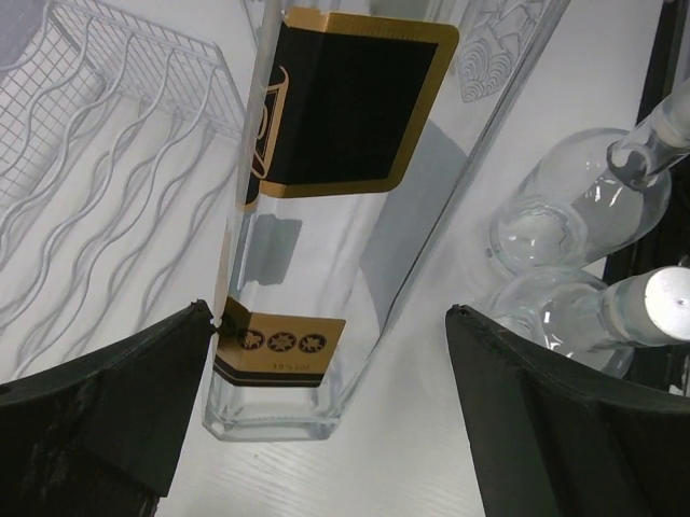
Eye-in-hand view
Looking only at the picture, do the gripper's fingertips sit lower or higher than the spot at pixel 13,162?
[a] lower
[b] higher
a
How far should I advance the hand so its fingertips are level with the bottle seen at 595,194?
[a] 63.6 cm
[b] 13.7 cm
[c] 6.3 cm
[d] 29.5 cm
b
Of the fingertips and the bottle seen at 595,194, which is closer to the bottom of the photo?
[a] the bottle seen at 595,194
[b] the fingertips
b
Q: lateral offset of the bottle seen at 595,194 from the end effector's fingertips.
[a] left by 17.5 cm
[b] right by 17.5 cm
b
